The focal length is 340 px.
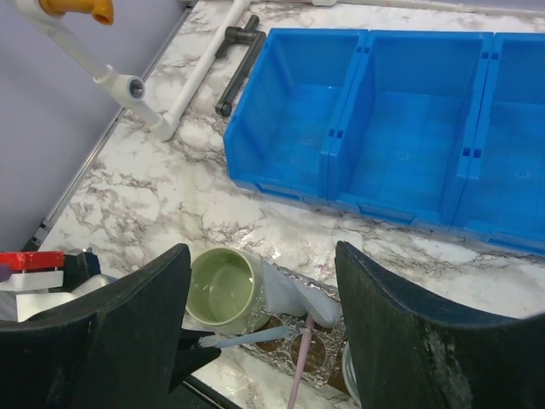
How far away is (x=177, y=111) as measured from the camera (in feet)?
2.098

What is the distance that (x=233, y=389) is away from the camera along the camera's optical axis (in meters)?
0.443

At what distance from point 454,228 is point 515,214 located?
96 mm

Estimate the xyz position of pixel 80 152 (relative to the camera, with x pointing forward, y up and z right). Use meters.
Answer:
(0.731, 0.113, -0.419)

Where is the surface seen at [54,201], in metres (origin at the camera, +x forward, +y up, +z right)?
(0.716, 0.006, -0.466)

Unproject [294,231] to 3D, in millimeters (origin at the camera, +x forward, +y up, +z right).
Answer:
(503, -40, 33)

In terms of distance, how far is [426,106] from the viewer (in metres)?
0.514

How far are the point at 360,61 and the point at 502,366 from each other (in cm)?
46.5

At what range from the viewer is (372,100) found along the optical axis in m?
0.527

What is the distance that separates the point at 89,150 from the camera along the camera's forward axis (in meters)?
0.747

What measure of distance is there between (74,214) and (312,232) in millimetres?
470

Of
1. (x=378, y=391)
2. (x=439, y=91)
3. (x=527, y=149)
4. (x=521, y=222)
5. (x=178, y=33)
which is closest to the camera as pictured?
(x=378, y=391)

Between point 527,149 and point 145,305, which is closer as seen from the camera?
point 145,305

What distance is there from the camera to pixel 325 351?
0.331 meters

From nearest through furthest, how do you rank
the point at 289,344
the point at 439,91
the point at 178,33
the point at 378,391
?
the point at 378,391
the point at 289,344
the point at 439,91
the point at 178,33

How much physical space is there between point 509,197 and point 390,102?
220 mm

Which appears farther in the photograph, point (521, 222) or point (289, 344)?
point (521, 222)

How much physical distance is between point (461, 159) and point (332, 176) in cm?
14.4

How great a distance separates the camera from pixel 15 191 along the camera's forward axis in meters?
0.643

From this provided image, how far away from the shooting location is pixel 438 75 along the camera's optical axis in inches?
18.77

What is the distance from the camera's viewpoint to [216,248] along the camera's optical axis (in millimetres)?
400

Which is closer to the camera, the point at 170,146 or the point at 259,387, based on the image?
the point at 259,387

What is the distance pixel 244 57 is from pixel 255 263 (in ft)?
1.420
